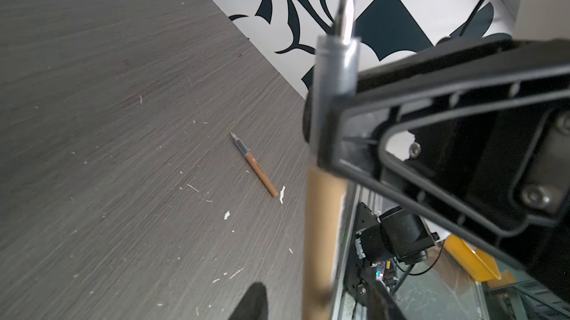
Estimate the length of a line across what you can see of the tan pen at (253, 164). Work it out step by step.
Physical span ≈ 12.6 cm
Endpoints: (231, 132), (276, 196)
Apparent span = √((276 − 231)² + (196 − 132)²) = 78 px
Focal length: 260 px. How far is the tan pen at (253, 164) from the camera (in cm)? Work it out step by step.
Distance from the camera = focal length × physical span / apparent span = 260 × 12.6 / 78 = 42.0 cm
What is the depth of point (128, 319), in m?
0.240
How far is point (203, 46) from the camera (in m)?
0.494
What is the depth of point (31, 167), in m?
0.244
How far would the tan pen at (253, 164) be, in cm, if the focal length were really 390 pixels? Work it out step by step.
Distance from the camera = focal length × physical span / apparent span = 390 × 12.6 / 78 = 63.0 cm
